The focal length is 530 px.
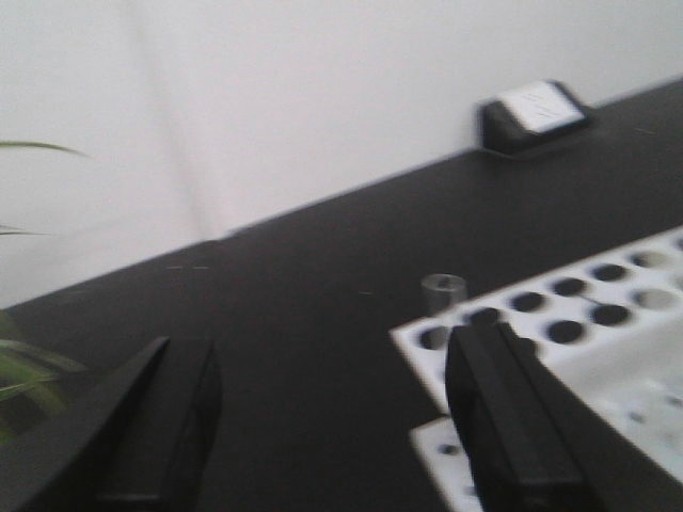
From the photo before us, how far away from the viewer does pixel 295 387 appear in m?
0.434

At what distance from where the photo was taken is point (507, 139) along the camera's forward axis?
0.791m

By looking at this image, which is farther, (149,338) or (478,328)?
(149,338)

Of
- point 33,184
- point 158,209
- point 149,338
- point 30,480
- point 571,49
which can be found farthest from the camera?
point 571,49

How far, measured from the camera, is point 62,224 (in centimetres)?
66.7

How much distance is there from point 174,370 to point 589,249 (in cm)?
51.6

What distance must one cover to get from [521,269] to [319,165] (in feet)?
1.151

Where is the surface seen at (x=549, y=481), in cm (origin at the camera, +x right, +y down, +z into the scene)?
(2.9, 3.3, 7.1)

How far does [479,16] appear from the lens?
0.783 m

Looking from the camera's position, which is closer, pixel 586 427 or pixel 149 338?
pixel 586 427

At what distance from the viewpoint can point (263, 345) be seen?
49.5 centimetres

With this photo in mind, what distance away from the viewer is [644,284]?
0.317 meters

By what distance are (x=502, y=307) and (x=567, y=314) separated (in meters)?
0.036

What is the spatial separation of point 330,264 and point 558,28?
0.559 m

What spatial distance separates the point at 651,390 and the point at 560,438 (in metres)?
0.284

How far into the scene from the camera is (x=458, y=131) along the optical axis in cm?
84.2

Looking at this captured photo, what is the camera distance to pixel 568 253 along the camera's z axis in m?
0.532

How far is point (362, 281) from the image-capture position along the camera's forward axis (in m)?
0.562

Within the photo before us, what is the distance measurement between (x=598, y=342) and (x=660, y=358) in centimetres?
4.6

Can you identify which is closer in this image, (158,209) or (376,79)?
(158,209)

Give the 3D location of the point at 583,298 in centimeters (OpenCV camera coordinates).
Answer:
(15.2, 3.9, 32.1)

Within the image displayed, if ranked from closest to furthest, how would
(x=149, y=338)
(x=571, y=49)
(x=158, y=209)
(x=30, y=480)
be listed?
(x=30, y=480)
(x=149, y=338)
(x=158, y=209)
(x=571, y=49)

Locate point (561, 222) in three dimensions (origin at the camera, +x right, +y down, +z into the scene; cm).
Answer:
(25.5, -1.2, 58.7)
